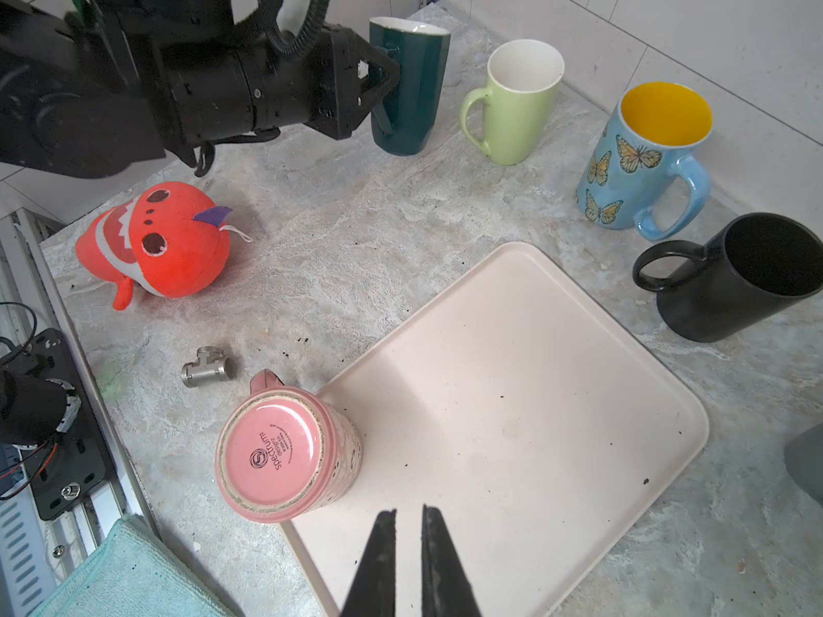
(1) I want a half-size crop that excludes the black mug @ (759, 266). Which half do I discard, right or left?
Solution: right
(2) Does a band rising from the image's bottom edge touch the black mug @ (759, 266) before it touches the teal mug @ (413, 43)?
Solution: yes
(3) From the camera's view, to sweep the pink mug @ (289, 451) away from the gripper, do you sweep to the right?
Solution: no
(4) Suppose someone nudged the black mug @ (759, 266) closer to the gripper. In the camera's view, would it shift left or right?
Solution: left
